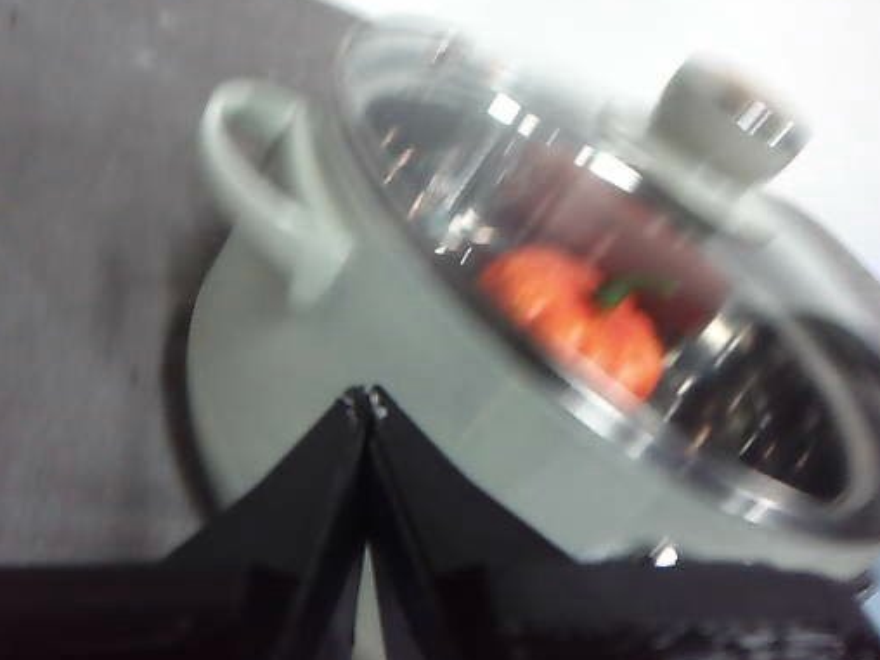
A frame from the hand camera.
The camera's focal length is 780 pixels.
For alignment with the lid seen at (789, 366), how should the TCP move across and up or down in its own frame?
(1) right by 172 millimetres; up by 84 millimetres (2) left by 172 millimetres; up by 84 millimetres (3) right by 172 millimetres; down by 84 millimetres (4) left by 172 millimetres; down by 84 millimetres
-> (3) right by 172 millimetres; down by 84 millimetres
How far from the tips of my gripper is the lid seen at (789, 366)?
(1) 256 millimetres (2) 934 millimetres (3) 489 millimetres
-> (1) 256 millimetres
